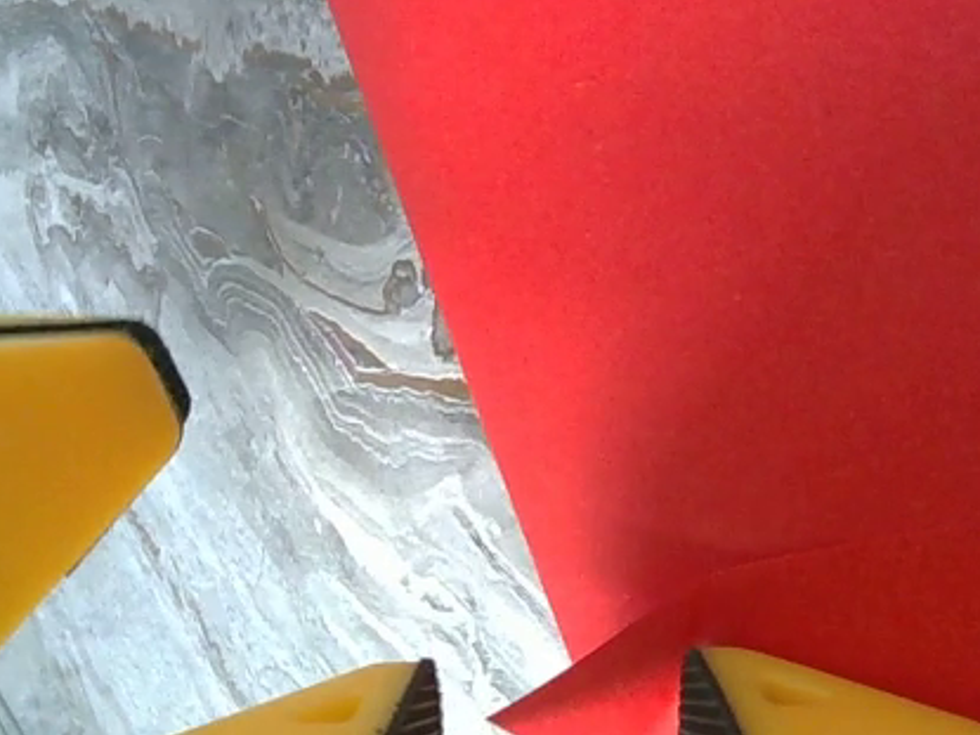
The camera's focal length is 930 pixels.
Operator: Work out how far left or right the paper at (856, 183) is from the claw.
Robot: It comes to 0.023 m to the right.
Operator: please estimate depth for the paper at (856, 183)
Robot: Looks like 0.074 m.
